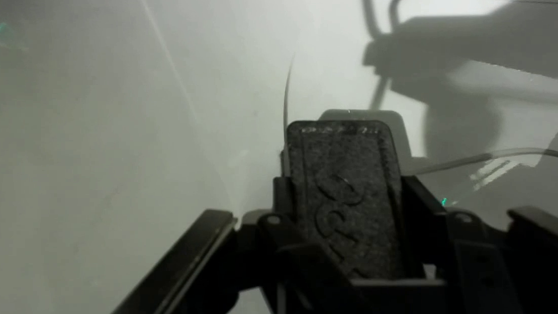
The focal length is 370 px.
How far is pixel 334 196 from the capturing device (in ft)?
0.516

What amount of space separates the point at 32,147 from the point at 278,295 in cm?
29.7

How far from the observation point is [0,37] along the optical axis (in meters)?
0.364

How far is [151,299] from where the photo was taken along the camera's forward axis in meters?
0.087

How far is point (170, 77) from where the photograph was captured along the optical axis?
324mm

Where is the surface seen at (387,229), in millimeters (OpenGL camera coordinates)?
(44, -29, -149)

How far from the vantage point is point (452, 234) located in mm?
114

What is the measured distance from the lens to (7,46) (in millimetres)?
358

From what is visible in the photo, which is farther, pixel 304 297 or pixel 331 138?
pixel 331 138

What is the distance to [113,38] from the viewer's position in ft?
1.136

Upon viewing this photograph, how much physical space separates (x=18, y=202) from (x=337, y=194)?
0.274 meters

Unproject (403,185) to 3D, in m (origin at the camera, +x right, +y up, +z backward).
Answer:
(0.053, -0.012, -0.159)

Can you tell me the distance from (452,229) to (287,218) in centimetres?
5.3

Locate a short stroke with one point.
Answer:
(287, 91)

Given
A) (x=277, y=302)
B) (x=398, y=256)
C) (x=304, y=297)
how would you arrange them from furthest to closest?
(x=398, y=256), (x=277, y=302), (x=304, y=297)

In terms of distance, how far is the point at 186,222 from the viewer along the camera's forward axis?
0.911ft

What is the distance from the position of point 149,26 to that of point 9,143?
0.158 m

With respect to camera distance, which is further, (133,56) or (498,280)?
(133,56)
